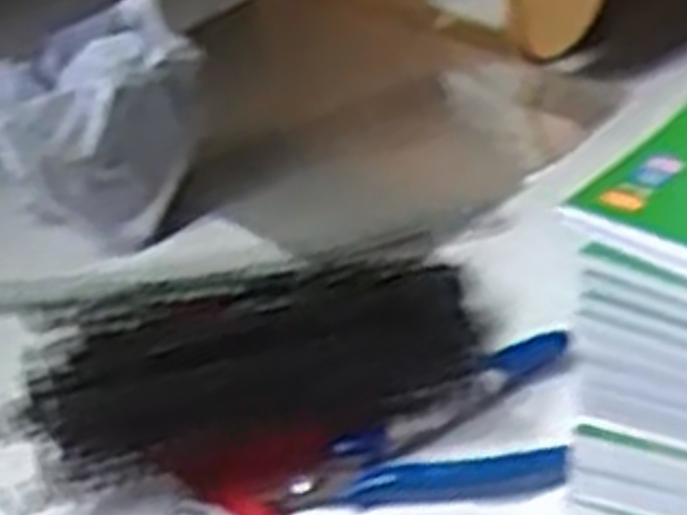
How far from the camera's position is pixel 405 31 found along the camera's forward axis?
0.744 m

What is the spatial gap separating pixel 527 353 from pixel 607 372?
104 mm

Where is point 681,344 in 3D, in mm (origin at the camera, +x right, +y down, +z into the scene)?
(97, 25, 424)

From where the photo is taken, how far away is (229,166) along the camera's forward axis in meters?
0.694

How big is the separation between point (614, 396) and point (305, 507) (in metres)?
0.125

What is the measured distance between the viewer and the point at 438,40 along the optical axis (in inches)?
29.29

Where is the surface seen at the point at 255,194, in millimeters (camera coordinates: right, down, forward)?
(-38, -28, 688)

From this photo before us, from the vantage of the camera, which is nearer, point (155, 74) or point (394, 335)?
point (394, 335)

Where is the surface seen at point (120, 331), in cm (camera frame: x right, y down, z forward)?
(-8.5, 2.9, 60.1)

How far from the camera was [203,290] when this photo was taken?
2.029 ft

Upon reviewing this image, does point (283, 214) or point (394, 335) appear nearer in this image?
point (394, 335)

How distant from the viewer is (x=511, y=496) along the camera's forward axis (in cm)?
49.5

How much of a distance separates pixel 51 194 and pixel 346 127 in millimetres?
138

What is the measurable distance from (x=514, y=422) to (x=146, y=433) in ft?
0.420

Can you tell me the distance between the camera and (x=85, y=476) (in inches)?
20.81

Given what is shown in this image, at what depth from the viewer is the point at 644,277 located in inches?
16.57

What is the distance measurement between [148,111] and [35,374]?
0.455 ft

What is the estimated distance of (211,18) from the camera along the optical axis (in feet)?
2.880

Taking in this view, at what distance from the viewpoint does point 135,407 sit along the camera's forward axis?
1.770ft

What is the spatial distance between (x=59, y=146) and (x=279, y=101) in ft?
0.380
